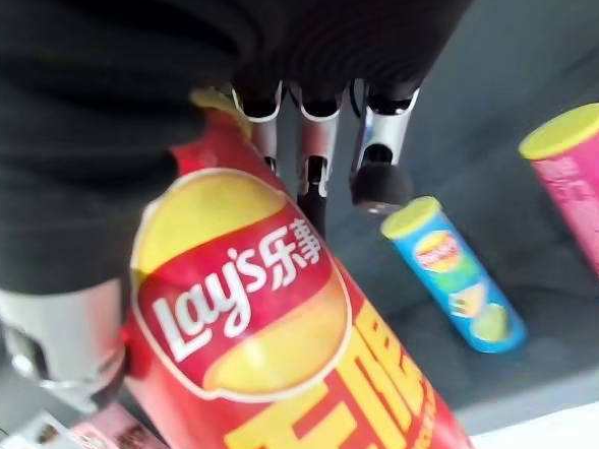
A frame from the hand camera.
The distance from the camera to the surface at (220, 275) is 7.3 centimetres.
The estimated depth of the surface at (254, 341) from the camera is 7.1 centimetres.
From the viewpoint of this photo, the surface at (314, 275) is 8.3 centimetres away.
Of the surface at (219, 210) and the surface at (190, 73), the shallower in depth is the surface at (190, 73).
From the viewpoint of this photo, the surface at (107, 337) is 6.4 centimetres away.
The distance between the lens and the surface at (242, 241) is 7.7 centimetres.
Between the surface at (254, 341) and the surface at (219, 210), the distance is 3.2 centimetres.
